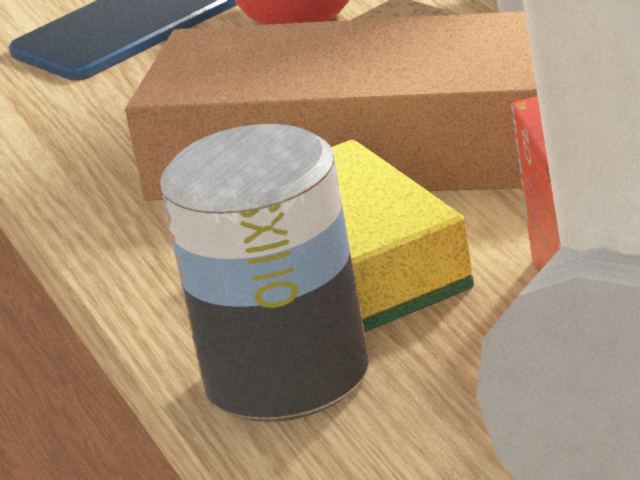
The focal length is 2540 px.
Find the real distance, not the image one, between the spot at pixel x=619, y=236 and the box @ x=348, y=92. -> approximately 46.4 cm
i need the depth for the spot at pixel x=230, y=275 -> approximately 105.4 cm
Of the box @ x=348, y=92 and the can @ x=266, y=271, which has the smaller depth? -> the can
